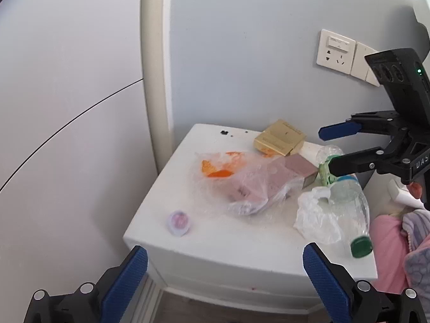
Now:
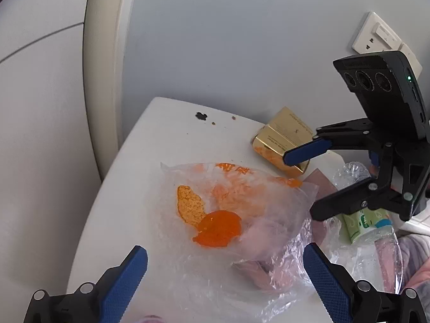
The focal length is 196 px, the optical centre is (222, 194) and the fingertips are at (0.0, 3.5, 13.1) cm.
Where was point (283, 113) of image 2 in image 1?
[277, 123]
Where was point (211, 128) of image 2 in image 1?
[230, 138]
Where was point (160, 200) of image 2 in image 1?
[193, 167]
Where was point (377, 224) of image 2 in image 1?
[338, 180]
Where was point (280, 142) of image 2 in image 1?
[272, 140]
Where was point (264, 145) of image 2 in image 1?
[260, 143]
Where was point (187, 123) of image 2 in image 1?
[215, 137]
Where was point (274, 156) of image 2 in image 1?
[267, 149]
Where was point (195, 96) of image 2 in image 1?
[220, 120]
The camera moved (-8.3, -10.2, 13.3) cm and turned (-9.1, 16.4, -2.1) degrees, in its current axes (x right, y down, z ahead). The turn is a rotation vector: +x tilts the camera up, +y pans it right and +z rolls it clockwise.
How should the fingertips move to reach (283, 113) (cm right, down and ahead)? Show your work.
In image 1: (277, 123)
Lens distortion: significant, but it mostly cancels in the depth
Without the rotation = (277, 123) rotated by (9.1, -16.4, 2.1) degrees = (224, 90)
Parallax in x = 224 - 283 = -59 px
Pixels from centre = 224 - 222 = 2 px
Depth = (focal length * move right - pixels from centre * move ahead) / parallax = (196 * (-8.3) - 2 * 13.3) / (-59) = (-1626.8 - 26.6) / (-59) = -1653.4 / (-59) = 28.0 cm
Right of the camera ~ 9.6 cm
Down from the camera ~ -12.8 cm
From the fingertips = (right, down, depth) - fingertips = (9.6, -12.8, 28.0) - (0.0, 3.5, 13.1) = (9.6, -16.3, 14.9) cm
Between the fingers? no
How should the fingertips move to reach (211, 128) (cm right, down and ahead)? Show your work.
In image 1: (230, 138)
Lens distortion: small
Without the rotation = (230, 138) rotated by (9.1, -16.4, 2.1) degrees = (174, 99)
Parallax in x = 174 - 211 = -37 px
Pixels from centre = 174 - 222 = -48 px
Depth = (focal length * move right - pixels from centre * move ahead) / parallax = (196 * (-8.3) - (-48) * 13.3) / (-37) = (-1626.8 - (-638.4)) / (-37) = -988.4 / (-37) = 26.7 cm
Right of the camera ~ -1.6 cm
Down from the camera ~ -9.4 cm
From the fingertips = (right, down, depth) - fingertips = (-1.6, -9.4, 26.7) - (0.0, 3.5, 13.1) = (-1.6, -12.9, 13.6) cm
Between the fingers? no
